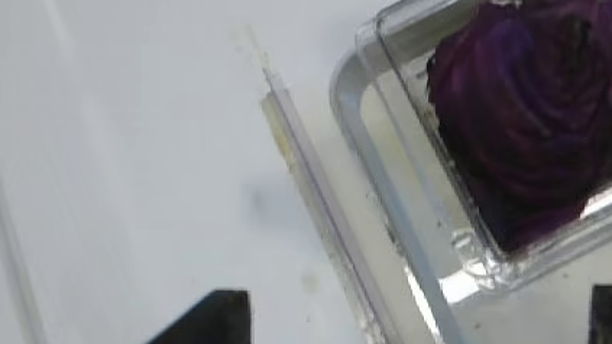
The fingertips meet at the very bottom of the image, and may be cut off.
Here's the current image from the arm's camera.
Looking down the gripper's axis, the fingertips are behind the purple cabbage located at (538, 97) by 214 millimeters.
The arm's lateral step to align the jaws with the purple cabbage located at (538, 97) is 59 millimeters right.
